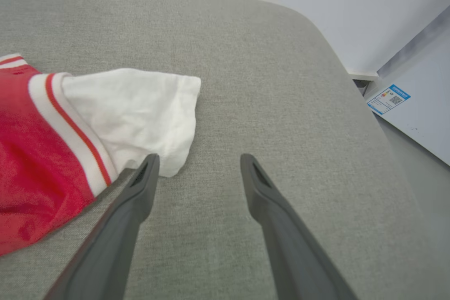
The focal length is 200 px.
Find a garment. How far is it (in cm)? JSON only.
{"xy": [24, 163], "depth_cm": 11.6}
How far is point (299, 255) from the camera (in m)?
0.06
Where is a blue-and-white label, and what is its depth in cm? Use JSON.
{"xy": [389, 99], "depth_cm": 67.3}
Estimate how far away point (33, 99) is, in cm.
11.0
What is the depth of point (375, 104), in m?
0.71
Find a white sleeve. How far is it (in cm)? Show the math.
Location: (133, 103)
Opposite edges: (80, 116), (194, 130)
Apparent span = √((194 − 80)² + (130 − 116)²) = 115 px
Actual span ≈ 7.3 cm
Distance from the camera = focal length × actual span ÷ apparent span = 200 × 7.3 ÷ 115 = 12.7 cm
